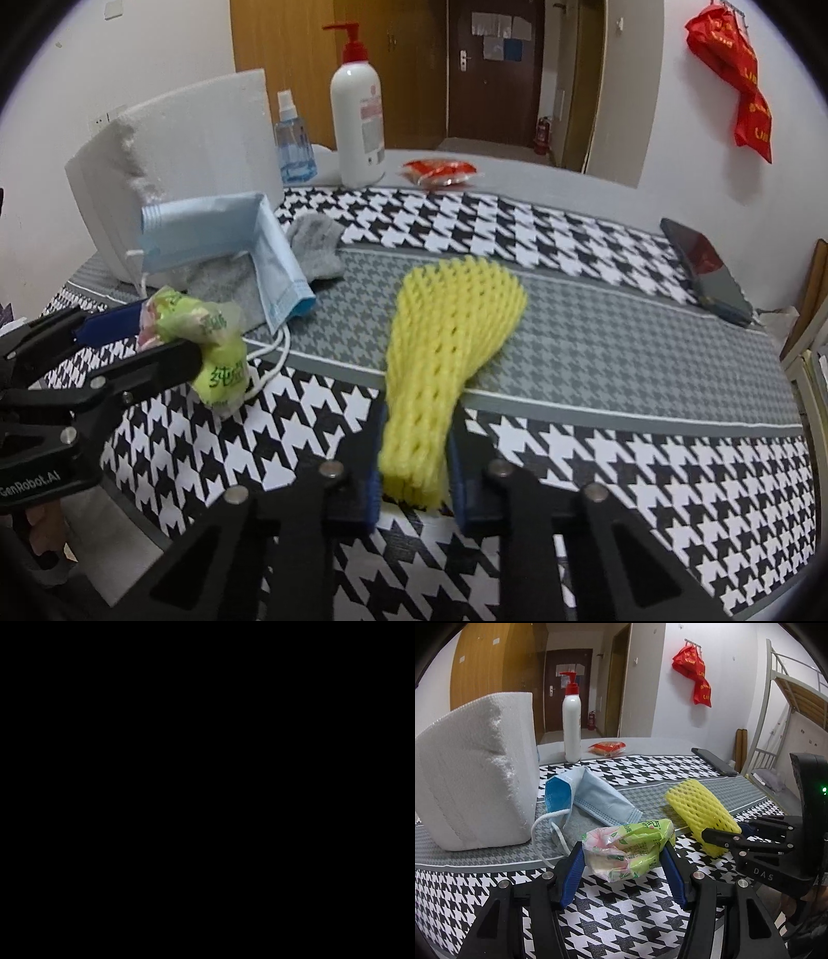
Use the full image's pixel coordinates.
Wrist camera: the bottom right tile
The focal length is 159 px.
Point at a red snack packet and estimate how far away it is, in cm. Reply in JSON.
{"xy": [607, 747], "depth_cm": 35.6}
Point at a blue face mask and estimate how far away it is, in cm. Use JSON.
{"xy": [593, 799], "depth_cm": 18.7}
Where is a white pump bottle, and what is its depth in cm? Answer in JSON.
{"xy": [571, 726], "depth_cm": 27.7}
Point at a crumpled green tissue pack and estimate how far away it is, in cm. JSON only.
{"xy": [629, 850], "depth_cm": 10.9}
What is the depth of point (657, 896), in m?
0.132
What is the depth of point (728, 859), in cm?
16.4
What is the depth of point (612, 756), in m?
0.362
